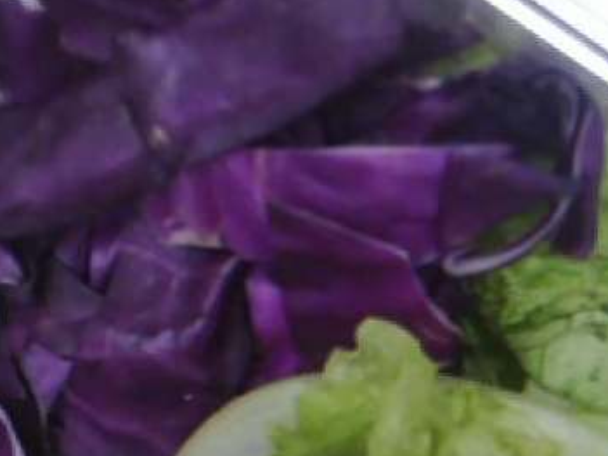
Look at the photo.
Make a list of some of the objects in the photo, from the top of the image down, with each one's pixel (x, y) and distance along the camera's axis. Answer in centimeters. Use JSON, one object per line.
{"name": "purple cabbage piece", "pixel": [428, 203], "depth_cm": 11.5}
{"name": "purple cabbage piece", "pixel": [329, 278], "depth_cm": 12.3}

